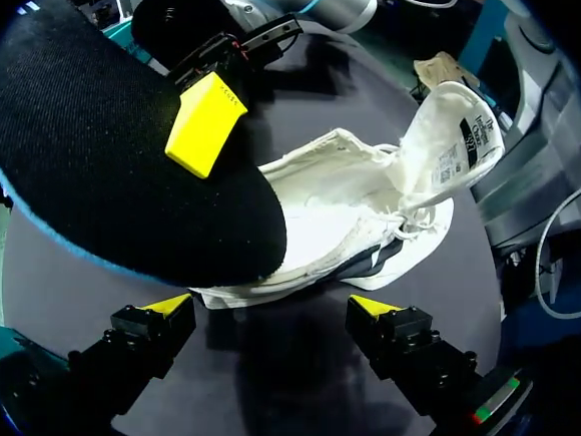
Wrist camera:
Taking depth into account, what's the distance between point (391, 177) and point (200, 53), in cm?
They're about 16.0 cm apart.

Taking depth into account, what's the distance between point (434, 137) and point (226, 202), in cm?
They're about 13.0 cm apart.

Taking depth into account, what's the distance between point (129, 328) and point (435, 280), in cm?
They're about 28.3 cm apart.

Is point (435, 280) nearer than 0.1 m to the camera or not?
No.

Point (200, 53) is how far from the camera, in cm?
It's 9.4 cm away.

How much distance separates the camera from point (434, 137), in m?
Approximately 0.107 m.

